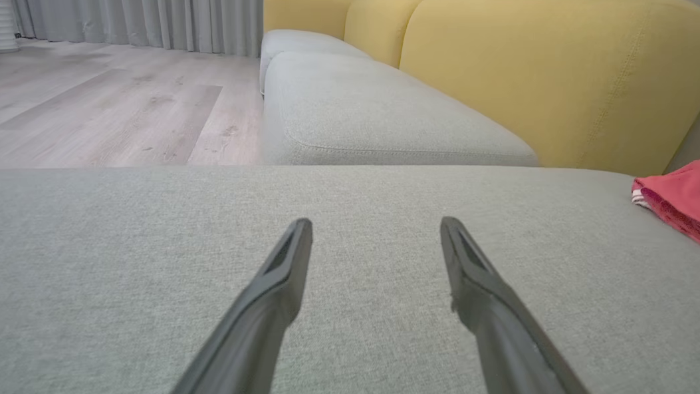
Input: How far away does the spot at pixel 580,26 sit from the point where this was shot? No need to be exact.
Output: 63 cm
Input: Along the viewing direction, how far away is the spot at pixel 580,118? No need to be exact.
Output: 63 cm
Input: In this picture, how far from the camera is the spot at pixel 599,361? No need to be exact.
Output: 17 cm
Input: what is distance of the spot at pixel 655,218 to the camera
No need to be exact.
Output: 34 cm
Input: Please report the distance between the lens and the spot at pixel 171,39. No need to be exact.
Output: 304 cm
